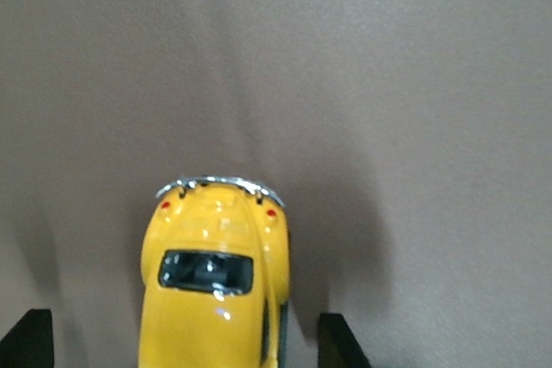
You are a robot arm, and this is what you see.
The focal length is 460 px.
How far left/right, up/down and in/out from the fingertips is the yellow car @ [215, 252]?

Move the gripper 0.009 meters to the right, 0.039 meters up and 0.037 meters back.

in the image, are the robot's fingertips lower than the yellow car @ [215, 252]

Yes.

